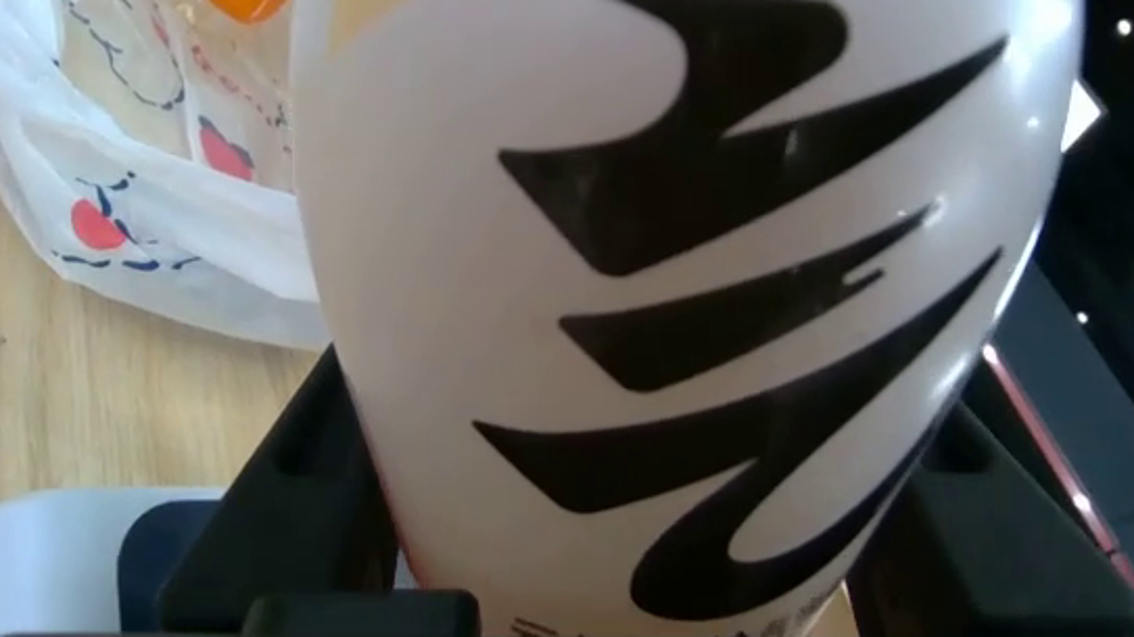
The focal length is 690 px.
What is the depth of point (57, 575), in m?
0.100
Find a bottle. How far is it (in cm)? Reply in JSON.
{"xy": [696, 278], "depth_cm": 5.4}
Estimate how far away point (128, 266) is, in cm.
19.2
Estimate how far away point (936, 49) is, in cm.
4.8
